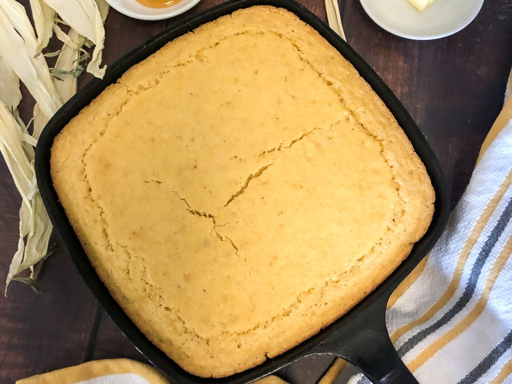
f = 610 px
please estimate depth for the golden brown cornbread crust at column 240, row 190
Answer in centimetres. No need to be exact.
43 cm
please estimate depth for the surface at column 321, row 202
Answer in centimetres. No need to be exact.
42 cm
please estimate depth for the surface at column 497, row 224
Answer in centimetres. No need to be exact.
45 cm
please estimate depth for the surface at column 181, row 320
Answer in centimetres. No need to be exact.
42 cm
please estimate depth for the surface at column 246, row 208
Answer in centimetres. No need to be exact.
42 cm
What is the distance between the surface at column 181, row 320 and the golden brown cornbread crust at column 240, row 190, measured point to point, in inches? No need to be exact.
4 in
